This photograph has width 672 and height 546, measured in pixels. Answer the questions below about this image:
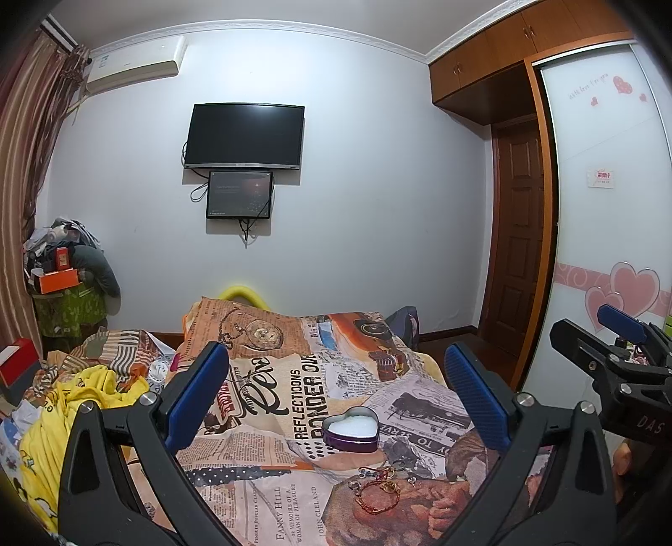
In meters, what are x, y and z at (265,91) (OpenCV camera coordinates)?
(-0.472, -1.191, 1.366)

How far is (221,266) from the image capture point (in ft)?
4.942

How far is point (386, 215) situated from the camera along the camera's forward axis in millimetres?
1775

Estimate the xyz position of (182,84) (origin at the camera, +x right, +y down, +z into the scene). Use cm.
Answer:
(-105.1, -126.5, 117.0)

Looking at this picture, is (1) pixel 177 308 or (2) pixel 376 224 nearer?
(1) pixel 177 308

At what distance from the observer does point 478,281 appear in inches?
85.93

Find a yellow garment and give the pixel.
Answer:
(63, 420)

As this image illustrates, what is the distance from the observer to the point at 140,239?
129.9 centimetres

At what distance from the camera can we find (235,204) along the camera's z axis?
1.398 m

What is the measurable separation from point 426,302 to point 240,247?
147.8cm

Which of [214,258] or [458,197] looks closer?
[214,258]

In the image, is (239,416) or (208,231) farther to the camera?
(208,231)

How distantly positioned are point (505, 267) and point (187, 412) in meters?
2.356

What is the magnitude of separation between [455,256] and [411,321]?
0.778 metres

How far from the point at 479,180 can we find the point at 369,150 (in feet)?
3.676

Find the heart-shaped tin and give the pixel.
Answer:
(351,428)

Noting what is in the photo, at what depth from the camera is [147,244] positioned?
1.323m

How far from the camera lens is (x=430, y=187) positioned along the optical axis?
1845 mm

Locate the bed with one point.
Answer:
(269,495)

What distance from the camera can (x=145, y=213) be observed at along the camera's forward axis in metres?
1.286
